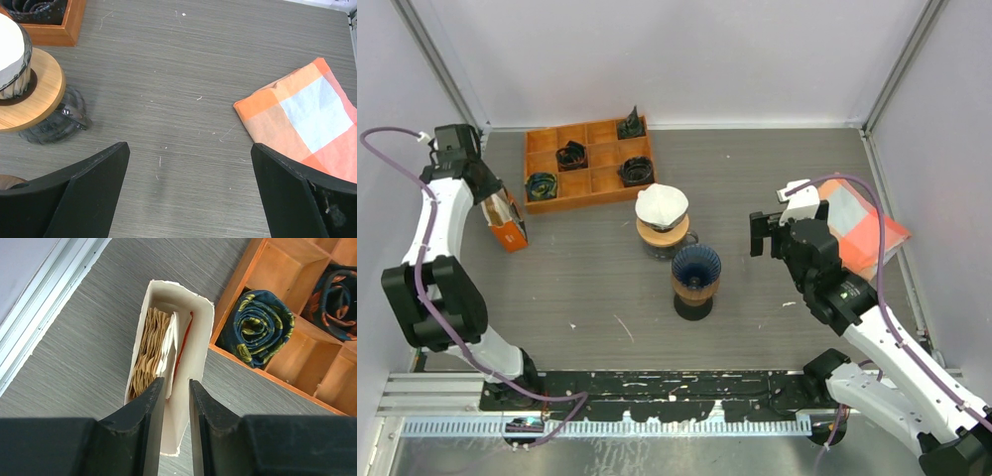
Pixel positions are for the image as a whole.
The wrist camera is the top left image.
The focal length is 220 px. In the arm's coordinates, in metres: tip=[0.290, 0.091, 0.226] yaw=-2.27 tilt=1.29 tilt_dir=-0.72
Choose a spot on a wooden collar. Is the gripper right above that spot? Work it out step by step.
Wooden collar: at (29, 99)
Going straight down, the gripper lands at: (180, 187)
Error right in the image ≈ -0.190 m
Error up in the image ≈ 0.087 m
Image right, in the arm's axes = (cos(yaw), sin(yaw)) = (cos(-2.27), sin(-2.27)) = (-0.644, -0.765)
Image up, in the arm's axes = (-sin(yaw), cos(yaw)) = (0.765, -0.644)
Move = error right × image right + error up × image up = -0.190 × (-0.644, -0.765) + 0.087 × (0.765, -0.644) = (0.189, 0.089) m
Target = tip + move = (0.290, 0.091) + (0.189, 0.089) = (0.479, 0.180) m
Distance to move = √(0.189² + 0.089²) = 0.209 m
Lined up (within 0.02 m)? 0.209 ≥ 0.02, so no
